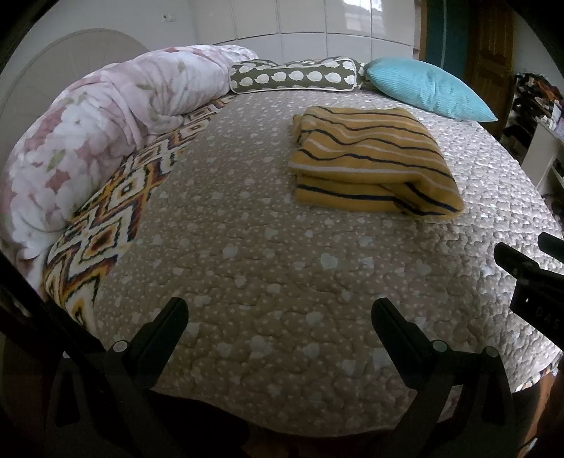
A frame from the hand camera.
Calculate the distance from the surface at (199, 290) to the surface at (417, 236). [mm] 228 mm.
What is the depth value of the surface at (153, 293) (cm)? 18 cm.
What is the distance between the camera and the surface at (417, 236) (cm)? 20 cm.
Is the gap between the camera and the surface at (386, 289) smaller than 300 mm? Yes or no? Yes.
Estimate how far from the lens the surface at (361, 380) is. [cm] 13 cm.
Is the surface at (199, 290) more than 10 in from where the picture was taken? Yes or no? No.
